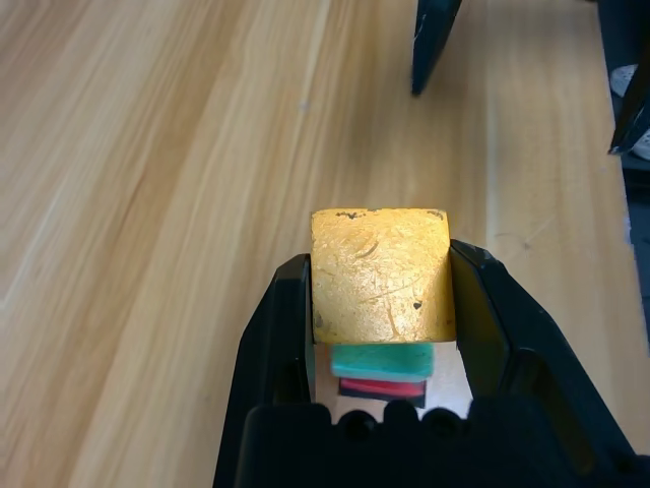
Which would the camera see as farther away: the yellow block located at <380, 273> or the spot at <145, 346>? the spot at <145, 346>
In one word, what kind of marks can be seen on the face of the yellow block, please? Scratches
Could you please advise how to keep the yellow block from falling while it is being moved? Grip its opposite sides firmly
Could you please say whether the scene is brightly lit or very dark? Brightly lit
